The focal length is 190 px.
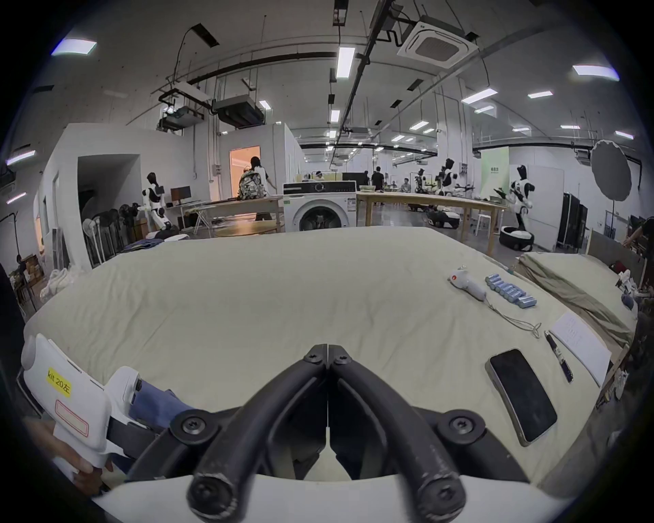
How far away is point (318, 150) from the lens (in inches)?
297.78

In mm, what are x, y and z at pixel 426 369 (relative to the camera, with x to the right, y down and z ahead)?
(146, 159, 233)

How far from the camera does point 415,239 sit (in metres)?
0.83

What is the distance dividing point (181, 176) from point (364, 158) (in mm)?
7068

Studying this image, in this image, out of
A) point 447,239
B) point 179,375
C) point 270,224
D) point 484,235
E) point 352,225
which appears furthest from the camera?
point 484,235

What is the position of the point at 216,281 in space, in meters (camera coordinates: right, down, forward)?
(-0.325, 0.059, 0.508)

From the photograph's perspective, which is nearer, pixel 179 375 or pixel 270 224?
pixel 179 375

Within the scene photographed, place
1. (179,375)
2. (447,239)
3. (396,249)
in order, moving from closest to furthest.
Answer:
(179,375)
(396,249)
(447,239)

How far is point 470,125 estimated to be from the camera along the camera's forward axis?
4.25 m

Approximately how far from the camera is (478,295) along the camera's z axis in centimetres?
36.3

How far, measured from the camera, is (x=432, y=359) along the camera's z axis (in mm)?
246

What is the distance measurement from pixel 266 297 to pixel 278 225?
4.884 ft

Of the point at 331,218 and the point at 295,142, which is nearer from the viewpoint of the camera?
the point at 331,218

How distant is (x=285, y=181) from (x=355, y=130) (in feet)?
14.06

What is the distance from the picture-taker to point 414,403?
7.30 inches

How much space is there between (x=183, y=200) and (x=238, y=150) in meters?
2.61

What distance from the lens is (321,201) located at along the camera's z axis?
1489mm

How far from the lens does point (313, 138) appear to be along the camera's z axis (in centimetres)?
749.8

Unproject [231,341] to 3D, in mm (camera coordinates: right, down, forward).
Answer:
(-171, 143, 300)

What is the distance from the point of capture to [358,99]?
6660 mm

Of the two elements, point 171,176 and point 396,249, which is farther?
point 171,176

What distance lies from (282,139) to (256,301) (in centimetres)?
662.9

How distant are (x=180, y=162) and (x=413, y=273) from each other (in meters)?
6.80
